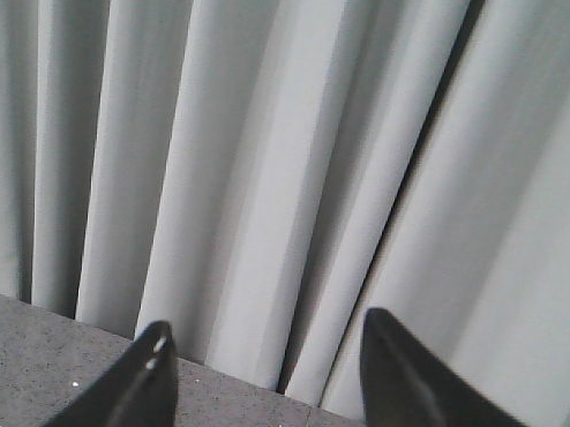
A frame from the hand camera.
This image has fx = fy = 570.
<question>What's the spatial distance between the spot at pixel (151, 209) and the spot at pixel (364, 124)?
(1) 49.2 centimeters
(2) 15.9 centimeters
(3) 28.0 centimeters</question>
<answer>(3) 28.0 centimeters</answer>
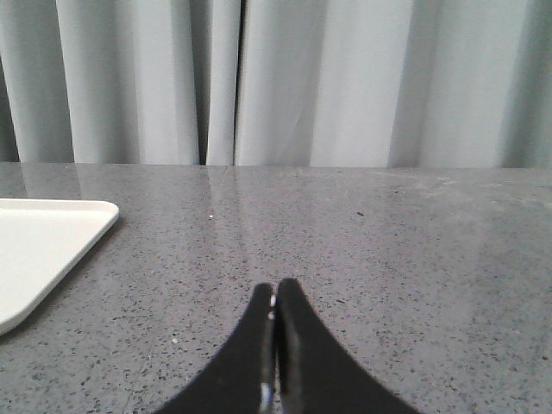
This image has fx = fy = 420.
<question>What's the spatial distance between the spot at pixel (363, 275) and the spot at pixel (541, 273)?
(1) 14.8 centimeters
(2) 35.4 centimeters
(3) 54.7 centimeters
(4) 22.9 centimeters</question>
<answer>(1) 14.8 centimeters</answer>
